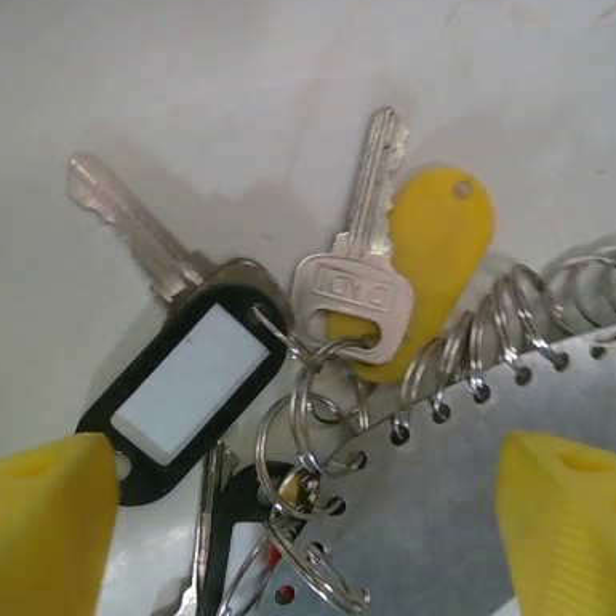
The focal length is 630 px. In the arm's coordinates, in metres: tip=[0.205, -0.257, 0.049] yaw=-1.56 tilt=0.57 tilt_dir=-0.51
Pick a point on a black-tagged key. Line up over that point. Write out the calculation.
Black-tagged key: pixel (184, 378)
Going straight down, the gripper lands at: (253, 412)
Error right in the picture: about -0.014 m
Error up in the picture: about 0.008 m
Picture right, in the arm's axes = (cos(yaw), sin(yaw)) = (cos(-1.56), sin(-1.56)) = (0.011, -1.000)
Picture up, in the arm's axes = (-sin(yaw), cos(yaw)) = (1.000, 0.011)
Move = error right * picture right + error up * picture up = -0.014 * (0.011, -1.000) + 0.008 * (1.000, 0.011) = (0.008, 0.014) m
Goal = tip + move = (0.205, -0.257) + (0.008, 0.014) = (0.213, -0.243) m
Length of the move = sqrt(0.008^2 + 0.014^2) = 0.016 m
Lined up before moving (within 0.02 m)? 0.016 < 0.02, so yes
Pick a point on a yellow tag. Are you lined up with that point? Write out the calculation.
Yellow tag: pixel (442, 240)
Going straight down, the gripper lands at: (253, 412)
Error right in the picture: about 0.042 m
Error up in the picture: about 0.035 m
Picture right, in the arm's axes = (cos(yaw), sin(yaw)) = (cos(-1.56), sin(-1.56)) = (0.011, -1.000)
Picture up, in the arm's axes = (-sin(yaw), cos(yaw)) = (1.000, 0.011)
Move = error right * picture right + error up * picture up = 0.042 * (0.011, -1.000) + 0.035 * (1.000, 0.011) = (0.035, -0.042) m
Goal = tip + move = (0.205, -0.257) + (0.035, -0.042) = (0.240, -0.299) m
Length of the move = sqrt(0.035^2 + (-0.042)^2) = 0.055 m
Lined up (within 0.02 m)? 0.055 >= 0.02, so no
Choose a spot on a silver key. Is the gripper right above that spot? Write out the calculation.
Silver key: pixel (362, 250)
Going straight down, the gripper lands at: (253, 412)
Error right in the picture: about 0.024 m
Error up in the picture: about 0.033 m
Picture right, in the arm's axes = (cos(yaw), sin(yaw)) = (cos(-1.56), sin(-1.56)) = (0.011, -1.000)
Picture up, in the arm's axes = (-sin(yaw), cos(yaw)) = (1.000, 0.011)
Move = error right * picture right + error up * picture up = 0.024 * (0.011, -1.000) + 0.033 * (1.000, 0.011) = (0.033, -0.024) m
Goal = tip + move = (0.205, -0.257) + (0.033, -0.024) = (0.238, -0.281) m
Length of the move = sqrt(0.033^2 + (-0.024)^2) = 0.041 m
Lined up (within 0.02 m)? 0.041 >= 0.02, so no
